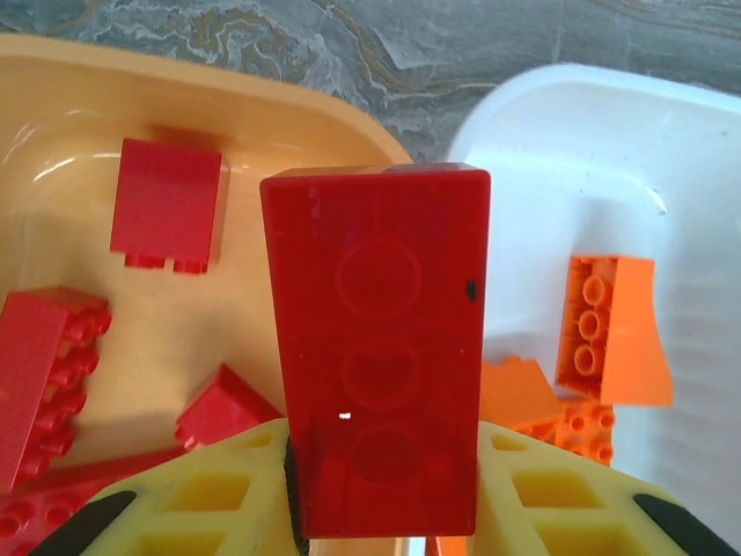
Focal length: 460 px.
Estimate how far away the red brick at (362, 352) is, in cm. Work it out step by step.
True size ≈ 3.1 cm
Edge pixels: (280, 354), (480, 350)
Apparent size = √((480 - 280)² + (354 - 350)²) = 200 px
Distance from the camera = focal length × true size / apparent size = 460 × 3.1 / 200 = 7.1 cm
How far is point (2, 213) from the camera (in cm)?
16.1
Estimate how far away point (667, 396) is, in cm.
19.8
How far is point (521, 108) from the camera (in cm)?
15.0
